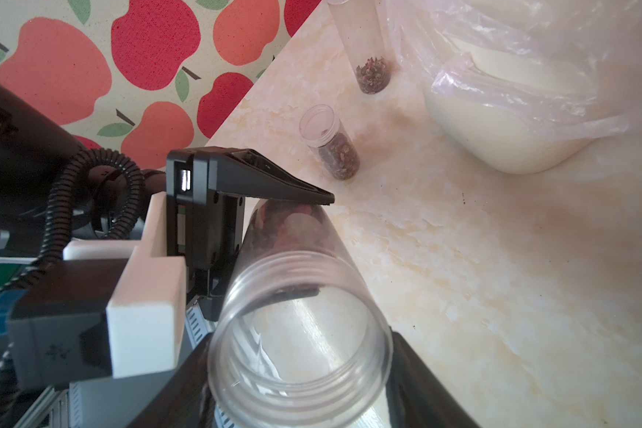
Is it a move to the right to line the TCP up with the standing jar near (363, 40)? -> Yes.
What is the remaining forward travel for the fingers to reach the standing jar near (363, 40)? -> It's 35.7 cm.
